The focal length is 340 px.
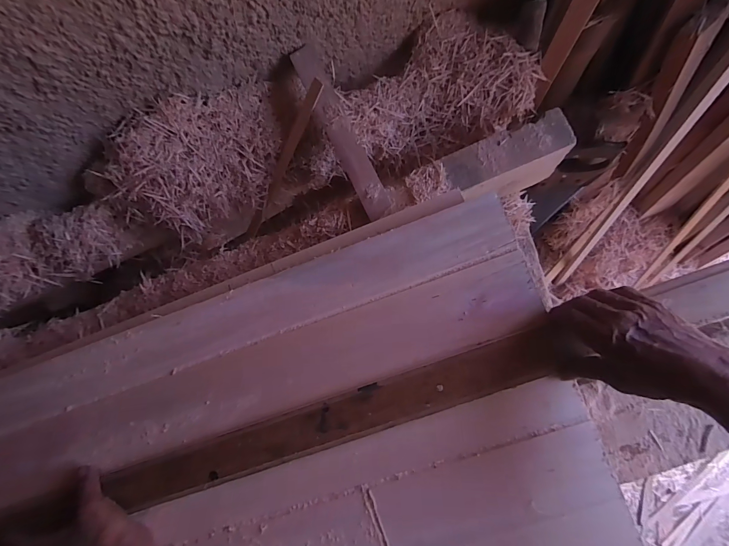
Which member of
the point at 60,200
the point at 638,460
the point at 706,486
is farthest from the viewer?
the point at 706,486

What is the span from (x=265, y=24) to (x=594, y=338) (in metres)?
0.565

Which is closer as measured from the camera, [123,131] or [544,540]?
[544,540]

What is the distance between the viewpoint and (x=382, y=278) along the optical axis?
0.435 m

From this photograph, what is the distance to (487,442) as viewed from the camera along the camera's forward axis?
1.338 feet

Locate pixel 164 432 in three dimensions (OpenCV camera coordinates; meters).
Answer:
(-0.265, 0.211, 0.452)

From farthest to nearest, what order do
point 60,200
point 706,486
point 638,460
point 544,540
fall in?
point 706,486, point 60,200, point 638,460, point 544,540

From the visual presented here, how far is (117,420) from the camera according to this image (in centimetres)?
46.0

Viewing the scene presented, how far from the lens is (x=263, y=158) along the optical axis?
576 millimetres

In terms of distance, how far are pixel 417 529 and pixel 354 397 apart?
0.170 metres

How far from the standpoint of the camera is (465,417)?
415mm

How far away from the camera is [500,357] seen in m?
0.401

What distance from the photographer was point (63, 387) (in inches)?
18.75

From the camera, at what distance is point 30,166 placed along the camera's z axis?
547 millimetres

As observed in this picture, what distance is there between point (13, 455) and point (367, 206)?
594mm

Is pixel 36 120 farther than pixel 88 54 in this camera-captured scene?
Yes

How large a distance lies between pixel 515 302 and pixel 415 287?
0.395 feet

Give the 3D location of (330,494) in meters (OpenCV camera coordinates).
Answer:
(-0.041, 0.274, 0.423)

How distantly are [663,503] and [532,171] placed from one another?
1.192 m

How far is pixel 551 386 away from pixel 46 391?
2.195 ft

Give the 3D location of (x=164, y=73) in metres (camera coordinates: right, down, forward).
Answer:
(-0.284, -0.284, 0.487)

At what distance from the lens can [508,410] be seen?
0.410 meters
